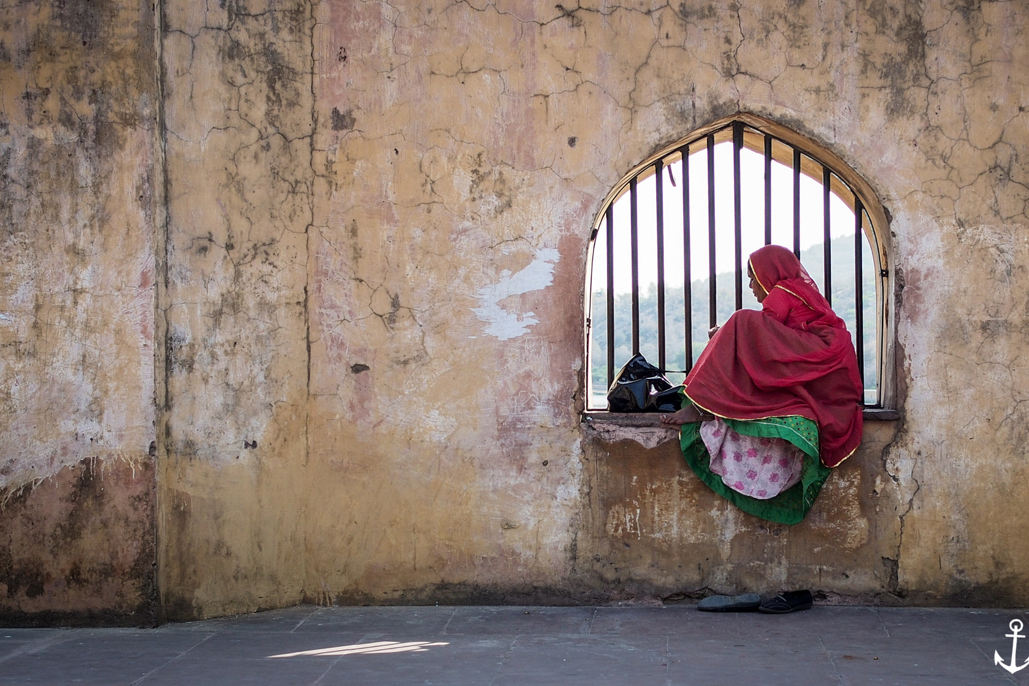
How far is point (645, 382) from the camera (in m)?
4.555
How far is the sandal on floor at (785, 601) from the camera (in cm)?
425.8
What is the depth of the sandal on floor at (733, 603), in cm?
425.8
